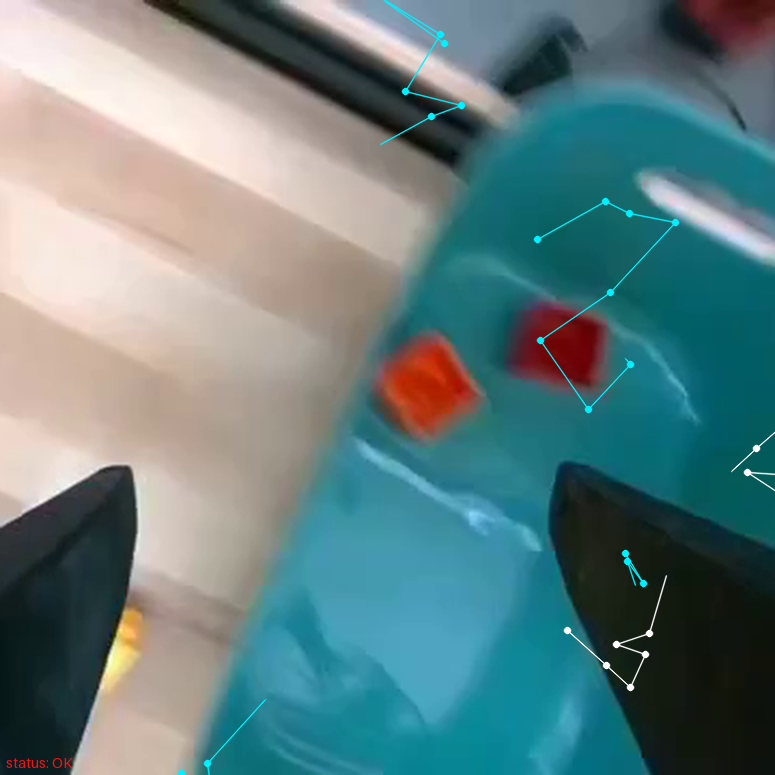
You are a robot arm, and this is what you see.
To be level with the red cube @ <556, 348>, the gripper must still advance 18.8 centimeters.
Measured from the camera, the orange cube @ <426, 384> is 29.3 centimeters away.
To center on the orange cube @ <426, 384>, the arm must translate right.
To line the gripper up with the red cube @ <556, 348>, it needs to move 10.0 centimeters right.
